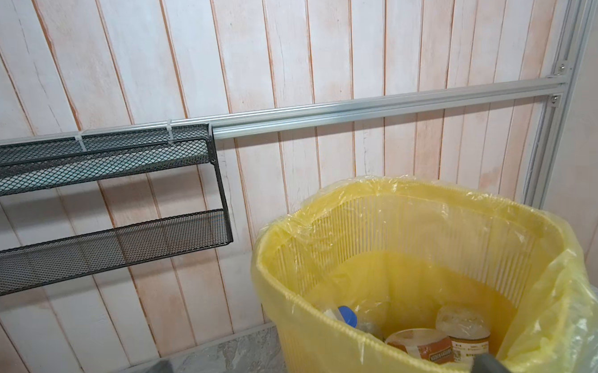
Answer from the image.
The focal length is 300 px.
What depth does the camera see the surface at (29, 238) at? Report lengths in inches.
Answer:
About 18.5 in from the camera.
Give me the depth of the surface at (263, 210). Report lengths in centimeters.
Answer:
54.6 cm, roughly.
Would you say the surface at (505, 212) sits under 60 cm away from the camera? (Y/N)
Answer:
Y
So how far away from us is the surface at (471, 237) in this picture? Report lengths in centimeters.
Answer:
33.3 cm, roughly.
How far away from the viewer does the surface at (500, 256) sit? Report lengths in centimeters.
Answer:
Approximately 31.0 cm.
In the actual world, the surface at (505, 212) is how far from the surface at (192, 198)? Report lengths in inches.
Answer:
Around 17.5 in, point to point.
